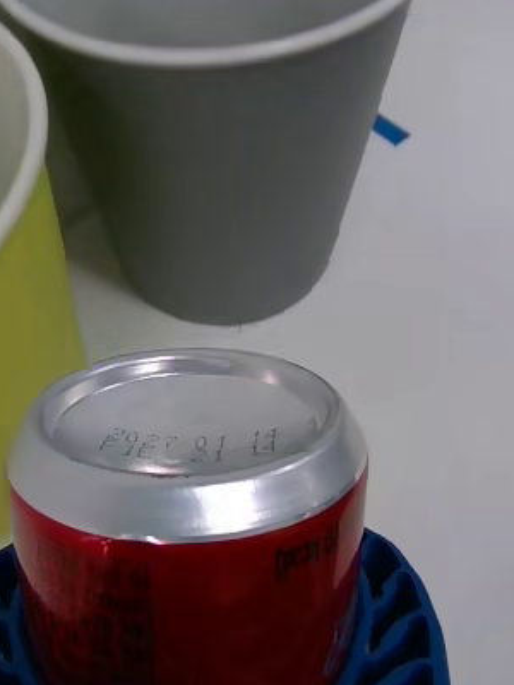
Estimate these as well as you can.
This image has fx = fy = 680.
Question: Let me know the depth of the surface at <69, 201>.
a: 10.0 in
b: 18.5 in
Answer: b

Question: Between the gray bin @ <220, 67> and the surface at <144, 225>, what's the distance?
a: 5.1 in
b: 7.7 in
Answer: a

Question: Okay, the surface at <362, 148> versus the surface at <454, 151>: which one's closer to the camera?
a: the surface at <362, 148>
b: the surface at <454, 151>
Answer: a

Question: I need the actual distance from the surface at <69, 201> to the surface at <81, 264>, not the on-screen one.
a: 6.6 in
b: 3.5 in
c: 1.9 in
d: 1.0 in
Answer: c

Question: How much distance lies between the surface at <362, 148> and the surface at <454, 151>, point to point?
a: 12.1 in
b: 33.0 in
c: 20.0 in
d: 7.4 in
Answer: d

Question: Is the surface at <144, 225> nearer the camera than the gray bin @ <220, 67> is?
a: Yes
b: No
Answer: b

